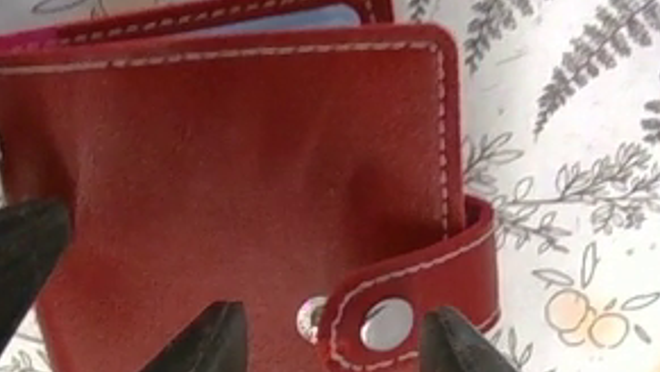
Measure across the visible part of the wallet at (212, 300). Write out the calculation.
True size ≈ 8.1 cm
Edge pixels: (45, 338), (492, 239)
Size in pixels = √((492 − 45)² + (338 − 239)²) = 458 px
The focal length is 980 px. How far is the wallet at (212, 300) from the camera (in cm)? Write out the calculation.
Distance = focal length × true size ÷ size in pixels = 980 × 8.1 ÷ 458 = 17.3 cm
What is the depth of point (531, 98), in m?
0.182
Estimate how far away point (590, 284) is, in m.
0.198
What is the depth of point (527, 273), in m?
0.196
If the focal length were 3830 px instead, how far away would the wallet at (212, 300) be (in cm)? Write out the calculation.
Distance = focal length × true size ÷ size in pixels = 3830 × 8.1 ÷ 458 = 67.7 cm
